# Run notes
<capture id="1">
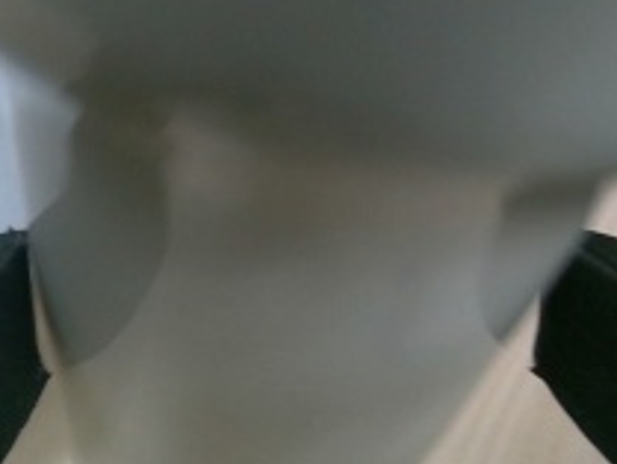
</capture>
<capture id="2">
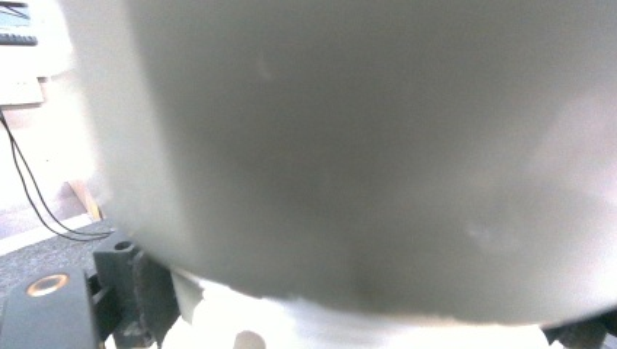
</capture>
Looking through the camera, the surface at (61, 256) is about one hundred twenty-four centimetres away.
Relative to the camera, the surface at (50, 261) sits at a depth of one hundred twenty-one centimetres.
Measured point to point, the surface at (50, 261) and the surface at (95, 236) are eighteen centimetres apart.
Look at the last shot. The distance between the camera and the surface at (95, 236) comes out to one hundred thirty-six centimetres.
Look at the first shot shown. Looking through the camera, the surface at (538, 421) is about twenty-two centimetres away.
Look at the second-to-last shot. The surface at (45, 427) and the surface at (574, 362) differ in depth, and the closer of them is the surface at (574, 362).
